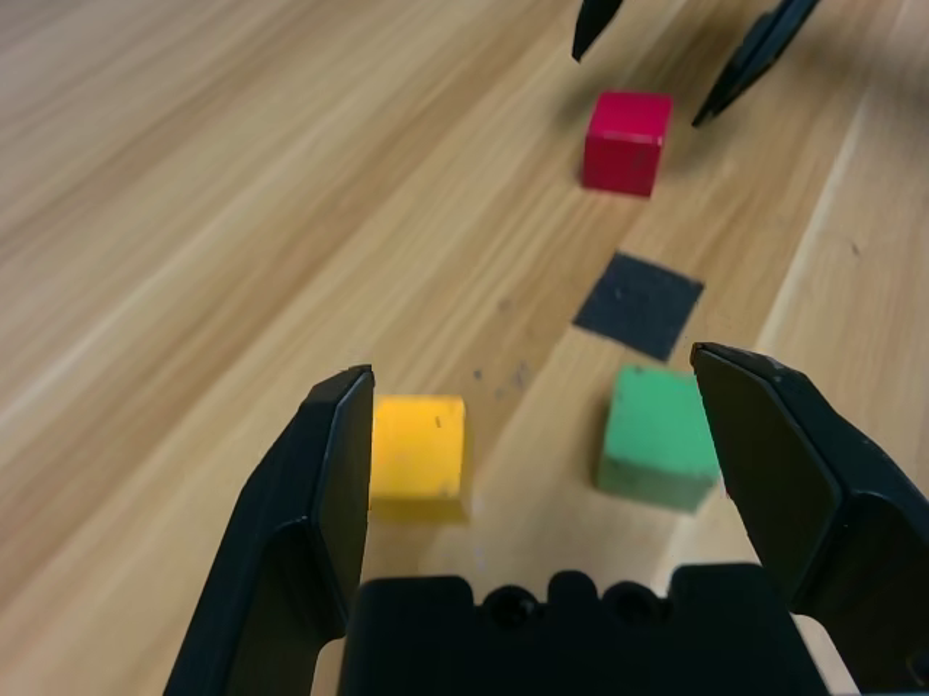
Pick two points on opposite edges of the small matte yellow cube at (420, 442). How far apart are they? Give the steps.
True size ≈ 4.9 cm
Edges: (420, 395), (420, 521)
Apparent size = 521 - 395 = 126 px
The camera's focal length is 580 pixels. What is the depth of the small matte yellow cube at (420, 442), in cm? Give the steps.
Distance = focal length × true size / apparent size = 580 × 4.9 / 126 = 22.6 cm
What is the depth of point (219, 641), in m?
0.063
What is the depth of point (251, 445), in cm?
26.5
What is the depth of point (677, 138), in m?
0.349
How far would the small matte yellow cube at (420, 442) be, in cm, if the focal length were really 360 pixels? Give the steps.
Distance = focal length × true size / apparent size = 360 × 4.9 / 126 = 14.0 cm
